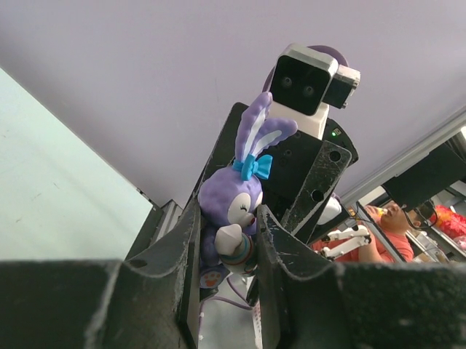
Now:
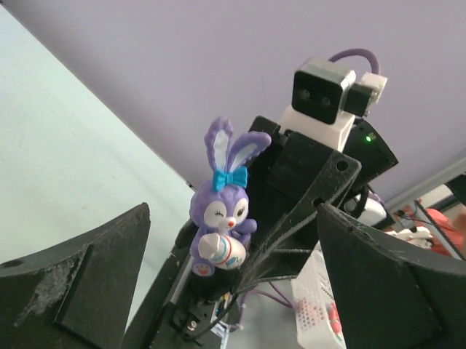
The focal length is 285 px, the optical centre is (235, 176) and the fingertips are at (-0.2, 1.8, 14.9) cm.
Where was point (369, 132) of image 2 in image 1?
[334, 128]
